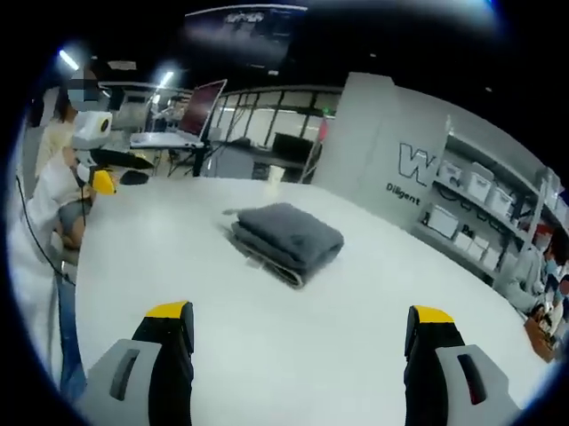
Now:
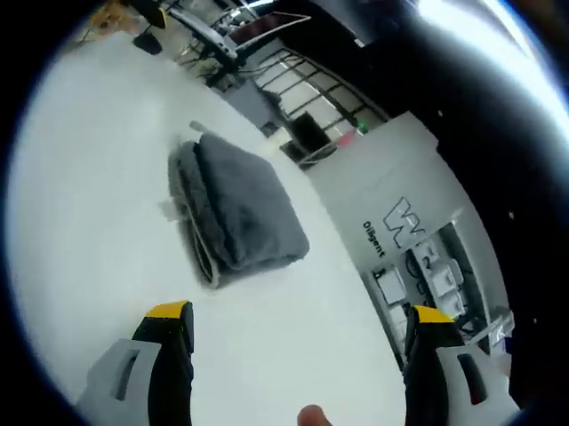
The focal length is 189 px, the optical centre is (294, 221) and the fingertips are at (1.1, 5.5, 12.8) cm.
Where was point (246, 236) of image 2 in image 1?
[302, 249]
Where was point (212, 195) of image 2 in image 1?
[270, 241]
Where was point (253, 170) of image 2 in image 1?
[281, 213]
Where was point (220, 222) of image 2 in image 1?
[284, 250]
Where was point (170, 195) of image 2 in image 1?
[246, 256]
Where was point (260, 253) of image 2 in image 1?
[315, 253]
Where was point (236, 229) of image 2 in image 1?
[294, 248]
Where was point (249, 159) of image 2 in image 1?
[274, 209]
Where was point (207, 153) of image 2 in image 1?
[250, 222]
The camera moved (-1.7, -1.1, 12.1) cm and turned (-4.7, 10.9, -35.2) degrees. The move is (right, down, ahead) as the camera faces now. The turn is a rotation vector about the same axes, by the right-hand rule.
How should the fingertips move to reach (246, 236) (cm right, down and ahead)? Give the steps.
Same point in image 1: (302, 249)
Lens distortion: too large to triangulate
Estimated depth ~ 16.2 cm
Right of the camera ~ -4.3 cm
Down from the camera ~ 1.4 cm
From the fingertips = (right, down, depth) - fingertips = (-4.3, 1.4, 16.2) - (1.1, 5.5, 12.8) = (-5.4, -4.1, 3.4) cm
Would closing now pinch that exact spot? no
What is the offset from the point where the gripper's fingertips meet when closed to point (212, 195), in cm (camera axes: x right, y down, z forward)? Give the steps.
Same point in image 1: (270, 241)
Lens distortion: too large to triangulate
Estimated depth ~ 16.6 cm
Right of the camera ~ -7.9 cm
Down from the camera ~ -2.5 cm
From the fingertips = (right, down, depth) - fingertips = (-7.9, -2.5, 16.6) - (1.1, 5.5, 12.8) = (-9.0, -8.0, 3.8) cm
Would closing now pinch that exact spot? no
